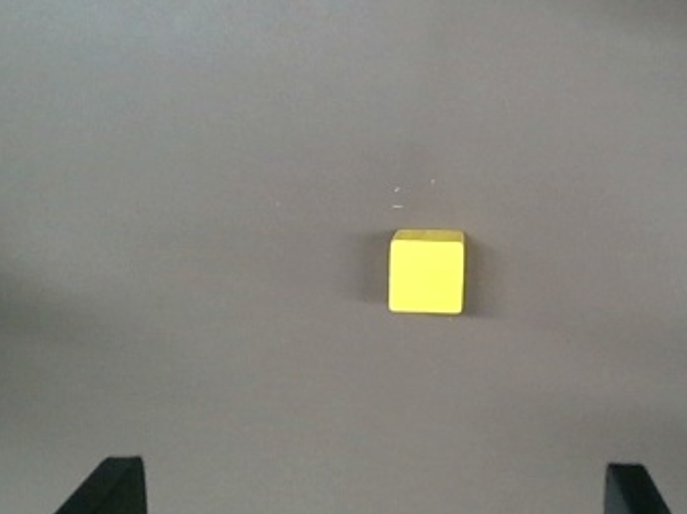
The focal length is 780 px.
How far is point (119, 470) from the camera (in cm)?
13.9
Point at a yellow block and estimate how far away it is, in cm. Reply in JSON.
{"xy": [430, 273], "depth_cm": 52.6}
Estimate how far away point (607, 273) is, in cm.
56.9
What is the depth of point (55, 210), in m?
0.584
